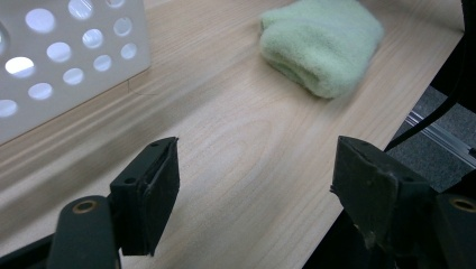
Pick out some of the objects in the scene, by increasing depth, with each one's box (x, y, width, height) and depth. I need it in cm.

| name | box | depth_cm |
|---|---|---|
| white perforated plastic basket | [0, 0, 150, 143] | 10.2 |
| light green towel | [260, 0, 124, 99] | 15.0 |

